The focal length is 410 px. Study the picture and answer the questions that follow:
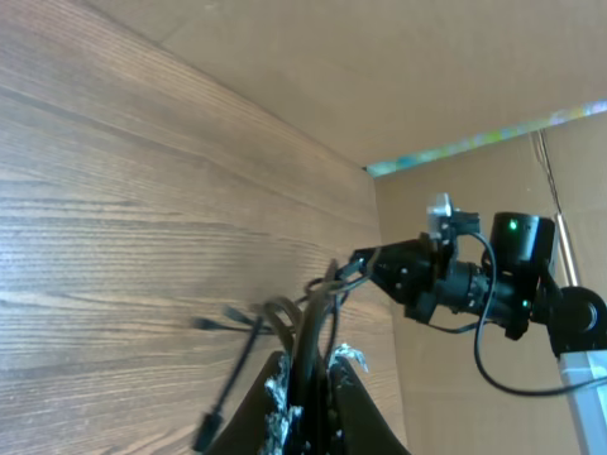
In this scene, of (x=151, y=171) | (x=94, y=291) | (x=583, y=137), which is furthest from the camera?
(x=583, y=137)

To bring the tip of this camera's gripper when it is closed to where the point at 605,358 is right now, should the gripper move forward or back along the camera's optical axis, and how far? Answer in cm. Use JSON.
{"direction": "forward", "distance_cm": 28.6}

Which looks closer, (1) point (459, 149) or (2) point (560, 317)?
(2) point (560, 317)

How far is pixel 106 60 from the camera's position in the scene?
54.5 cm

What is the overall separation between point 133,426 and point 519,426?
2.730 feet

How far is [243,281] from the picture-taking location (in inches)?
26.26

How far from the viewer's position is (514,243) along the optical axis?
446mm

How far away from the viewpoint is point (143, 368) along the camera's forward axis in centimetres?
49.4

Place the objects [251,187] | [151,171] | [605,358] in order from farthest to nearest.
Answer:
[251,187], [151,171], [605,358]

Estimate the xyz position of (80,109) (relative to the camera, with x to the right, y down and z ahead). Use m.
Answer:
(-0.268, -0.142, 0.499)

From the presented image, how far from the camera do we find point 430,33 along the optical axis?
643 millimetres

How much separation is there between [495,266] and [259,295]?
15.07 inches

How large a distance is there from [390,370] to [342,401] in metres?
1.040

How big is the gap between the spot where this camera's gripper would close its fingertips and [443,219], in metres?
0.355

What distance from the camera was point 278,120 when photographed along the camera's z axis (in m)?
0.854

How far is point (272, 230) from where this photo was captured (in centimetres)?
75.9

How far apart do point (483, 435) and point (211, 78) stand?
0.965 metres

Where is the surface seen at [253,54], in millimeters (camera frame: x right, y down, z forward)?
(-80, -278, 663)

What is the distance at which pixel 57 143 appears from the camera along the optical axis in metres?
0.469

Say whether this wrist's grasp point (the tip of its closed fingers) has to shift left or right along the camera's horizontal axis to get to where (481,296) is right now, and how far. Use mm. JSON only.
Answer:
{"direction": "right", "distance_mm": 193}

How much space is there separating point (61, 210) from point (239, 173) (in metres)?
0.312

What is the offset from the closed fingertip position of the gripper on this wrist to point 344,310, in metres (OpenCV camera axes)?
(0.089, 0.150, 0.814)

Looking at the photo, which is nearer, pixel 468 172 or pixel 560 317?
pixel 560 317

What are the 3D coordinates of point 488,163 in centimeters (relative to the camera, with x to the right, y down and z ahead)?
(47.3, -16.3, 103.1)

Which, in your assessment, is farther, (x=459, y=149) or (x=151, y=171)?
(x=459, y=149)

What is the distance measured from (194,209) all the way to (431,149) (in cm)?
70.6

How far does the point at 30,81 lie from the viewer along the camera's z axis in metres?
0.459
